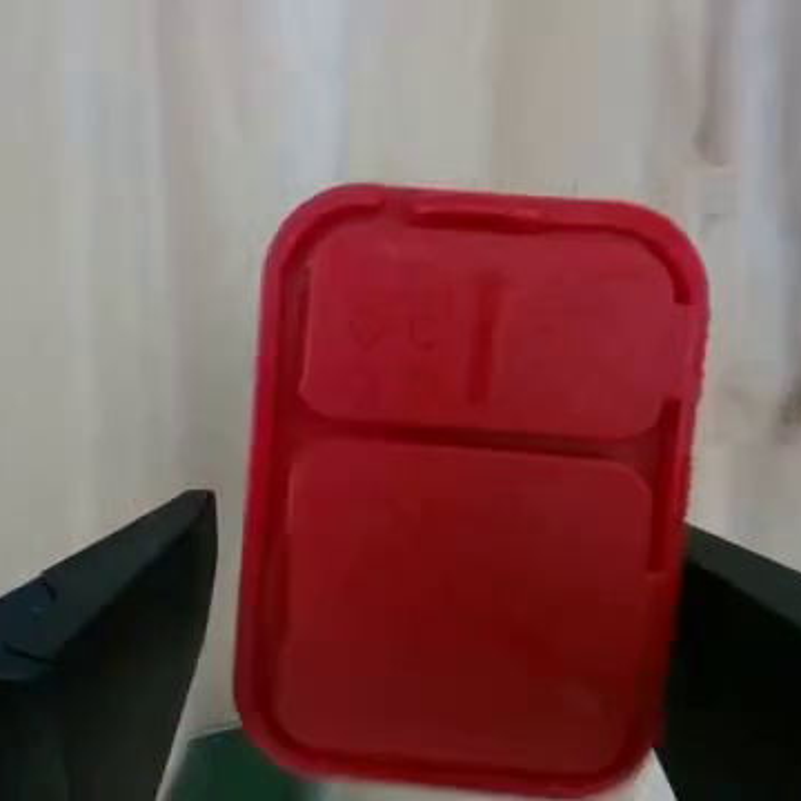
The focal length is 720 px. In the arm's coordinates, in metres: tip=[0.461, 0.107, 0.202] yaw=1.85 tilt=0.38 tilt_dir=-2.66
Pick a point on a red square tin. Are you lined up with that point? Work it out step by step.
Red square tin: pixel (470, 486)
Going straight down, the gripper lands at: (386, 533)
Error right in the picture ≈ 0.010 m
Error up in the picture ≈ 0.010 m
Picture right, in the arm's axes = (cos(yaw), sin(yaw)) = (cos(1.85), sin(1.85)) = (-0.276, 0.961)
Picture up, in the arm's axes = (-sin(yaw), cos(yaw)) = (-0.961, -0.276)
Move = error right × picture right + error up × picture up = 0.010 × (-0.276, 0.961) + 0.010 × (-0.961, -0.276) = (-0.012, 0.007) m
New position = tip + move = (0.461, 0.107) + (-0.012, 0.007) = (0.449, 0.114) m
Distance to move = √((-0.012)² + 0.007²) = 0.014 m
Lined up (within 0.02 m)? 0.014 < 0.02, so yes
